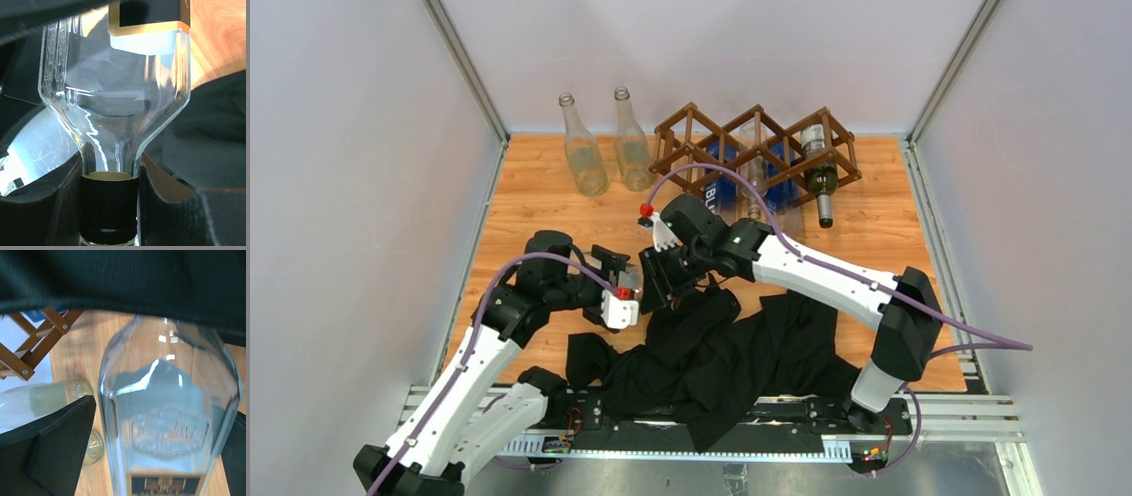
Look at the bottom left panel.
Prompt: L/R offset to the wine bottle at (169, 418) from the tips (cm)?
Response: The arm's lateral step to align the jaws with the wine bottle at (169, 418) is 0.8 centimeters right.

